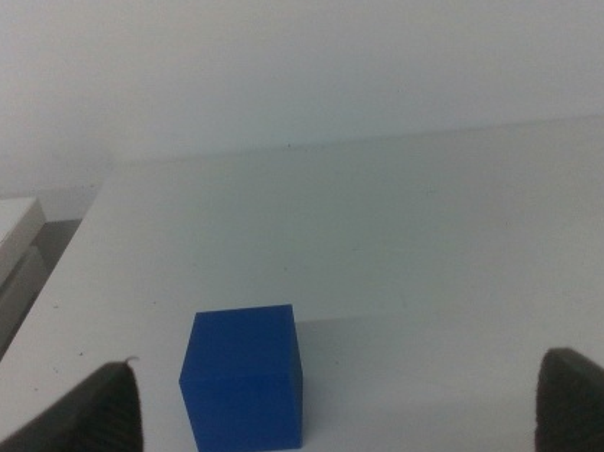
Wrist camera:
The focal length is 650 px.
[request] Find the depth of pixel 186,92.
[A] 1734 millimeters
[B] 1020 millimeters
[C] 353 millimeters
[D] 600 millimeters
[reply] [D] 600 millimeters
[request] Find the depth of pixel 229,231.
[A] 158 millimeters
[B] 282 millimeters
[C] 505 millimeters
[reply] [C] 505 millimeters
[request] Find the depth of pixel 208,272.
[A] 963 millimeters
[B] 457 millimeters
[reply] [B] 457 millimeters
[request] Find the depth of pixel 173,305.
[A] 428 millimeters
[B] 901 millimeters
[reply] [A] 428 millimeters
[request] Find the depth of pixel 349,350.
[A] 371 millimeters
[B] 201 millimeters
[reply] [A] 371 millimeters
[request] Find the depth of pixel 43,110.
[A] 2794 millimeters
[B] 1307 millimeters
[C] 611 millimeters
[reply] [C] 611 millimeters
